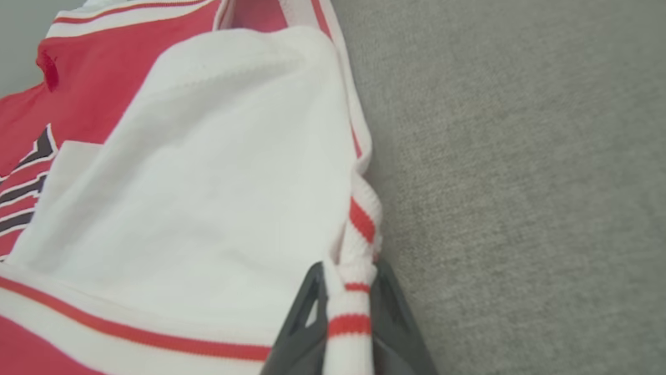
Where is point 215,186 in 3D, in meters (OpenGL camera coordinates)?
(-0.035, 0.000, -0.125)

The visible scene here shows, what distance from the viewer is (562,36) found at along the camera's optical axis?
4.63 inches

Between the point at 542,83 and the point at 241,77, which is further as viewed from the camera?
the point at 241,77

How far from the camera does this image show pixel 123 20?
0.220 metres

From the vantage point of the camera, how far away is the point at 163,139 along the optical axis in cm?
13.8

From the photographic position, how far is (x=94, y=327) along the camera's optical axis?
0.120 m

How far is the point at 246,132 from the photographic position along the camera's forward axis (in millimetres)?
130

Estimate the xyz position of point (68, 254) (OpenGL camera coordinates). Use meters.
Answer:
(-0.087, -0.022, -0.136)

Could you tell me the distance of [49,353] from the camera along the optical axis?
0.122 meters

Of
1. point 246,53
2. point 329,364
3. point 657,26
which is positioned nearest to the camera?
point 329,364

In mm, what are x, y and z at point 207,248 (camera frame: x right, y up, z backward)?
(-36, -17, -119)

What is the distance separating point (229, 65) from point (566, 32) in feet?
0.336

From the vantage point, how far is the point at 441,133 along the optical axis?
12.0 centimetres

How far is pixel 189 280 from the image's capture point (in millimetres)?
117

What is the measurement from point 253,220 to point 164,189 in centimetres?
3.5

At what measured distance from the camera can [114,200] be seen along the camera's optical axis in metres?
0.138

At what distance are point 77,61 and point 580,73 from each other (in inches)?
9.06

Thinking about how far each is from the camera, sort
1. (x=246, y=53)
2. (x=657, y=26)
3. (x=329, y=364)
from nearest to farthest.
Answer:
(x=329, y=364) < (x=657, y=26) < (x=246, y=53)

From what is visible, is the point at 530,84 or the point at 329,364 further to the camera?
the point at 530,84

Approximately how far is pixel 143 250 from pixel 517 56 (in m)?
0.125

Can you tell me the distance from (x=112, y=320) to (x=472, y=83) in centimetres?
12.6

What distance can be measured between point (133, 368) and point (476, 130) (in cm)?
11.3

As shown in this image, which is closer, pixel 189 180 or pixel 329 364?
pixel 329 364
